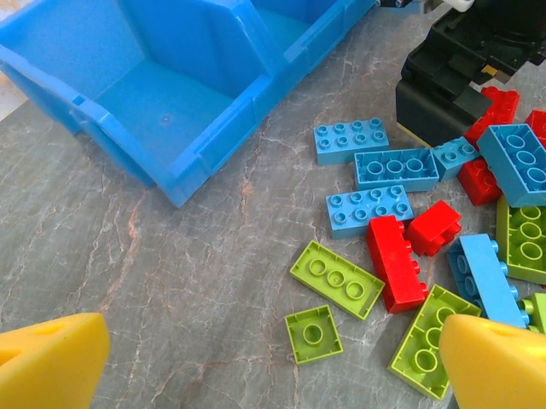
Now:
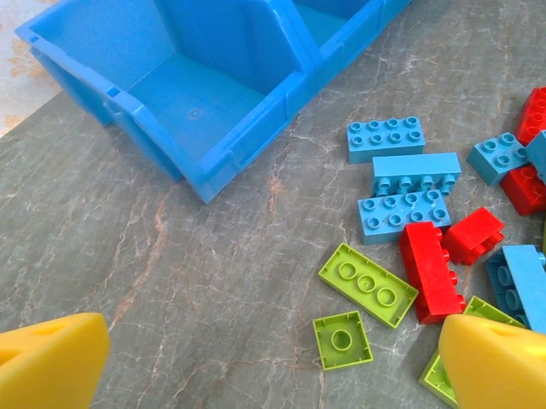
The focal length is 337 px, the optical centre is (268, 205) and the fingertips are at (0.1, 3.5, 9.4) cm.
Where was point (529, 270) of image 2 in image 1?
[484, 258]
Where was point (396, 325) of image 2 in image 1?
[364, 316]
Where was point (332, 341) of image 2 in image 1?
[304, 336]
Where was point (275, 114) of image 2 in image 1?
[243, 118]
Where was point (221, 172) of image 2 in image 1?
[191, 176]
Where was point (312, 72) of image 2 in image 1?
[278, 75]
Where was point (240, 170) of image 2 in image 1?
[210, 174]
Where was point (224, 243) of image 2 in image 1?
[198, 246]
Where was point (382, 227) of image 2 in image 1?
[349, 222]
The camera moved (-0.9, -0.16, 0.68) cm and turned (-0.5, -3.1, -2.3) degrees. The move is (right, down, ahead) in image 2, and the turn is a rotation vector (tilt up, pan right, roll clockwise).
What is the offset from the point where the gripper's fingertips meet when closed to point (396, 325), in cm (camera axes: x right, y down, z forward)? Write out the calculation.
Same point in image 1: (364, 316)
Lens distortion: small
Corrected for the turn = (364, 316) rotated by (0.5, 3.1, 2.3) degrees = (379, 319)
Parallax in x = 379 - 396 = -17 px
Pixels from centre = 379 - 268 = 111 px
Depth = (focal length * move right - pixels from centre * move ahead) / parallax = (337 * (-0.9) - 111 * 0.68) / (-17) = (-303.3 - 75.48) / (-17) = -378.78 / (-17) = 22.3 cm
Right of the camera = (x - centre x) * depth / focal length = (396 - 268) * 22.3 / 337 = 8.5 cm
Down from the camera = (y - centre y) * depth / focal length = (325 - 205) * 22.3 / 337 = 7.9 cm
From the fingertips = (right, down, depth) - fingertips = (8.5, 7.9, 22.3) - (0.1, 3.5, 9.4) = (8.4, 4.4, 12.9) cm
Between the fingers? no
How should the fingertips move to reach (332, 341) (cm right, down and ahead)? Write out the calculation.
Same point in image 1: (304, 336)
Lens distortion: small
Corrected for the turn = (304, 336) rotated by (0.5, 3.1, 2.3) degrees = (317, 335)
Parallax in x = 317 - 332 = -15 px
Pixels from centre = 317 - 268 = 49 px
Depth = (focal length * move right - pixels from centre * move ahead) / parallax = (337 * (-0.9) - 49 * 0.68) / (-15) = (-303.3 - 33.32) / (-15) = -336.62 / (-15) = 22.4 cm
Right of the camera ≈ 4.3 cm
Down from the camera ≈ 9.2 cm
From the fingertips = (right, down, depth) - fingertips = (4.3, 9.2, 22.4) - (0.1, 3.5, 9.4) = (4.2, 5.7, 13.0) cm
Between the fingers? no
